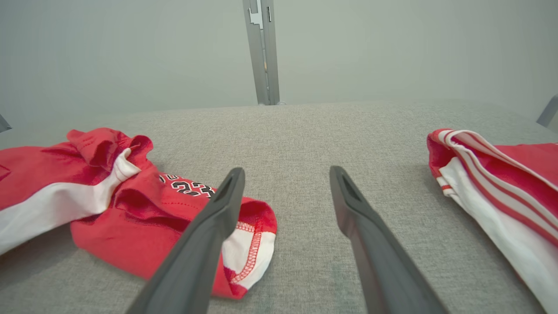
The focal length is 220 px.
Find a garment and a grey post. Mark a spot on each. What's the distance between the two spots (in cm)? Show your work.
Garment: pixel (131, 205), depth: about 15.4 cm
Grey post: pixel (261, 52), depth: about 61.9 cm
Difference across the image: about 34.1 cm
Depth difference = 61.9 - 15.4 = 46.5 cm
Total distance = sqrt(difference across the image^2 + depth difference^2) = sqrt(34.1^2 + 46.5^2) = 57.7 cm
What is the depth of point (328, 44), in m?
0.60
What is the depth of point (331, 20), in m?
0.57
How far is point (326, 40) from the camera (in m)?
0.60
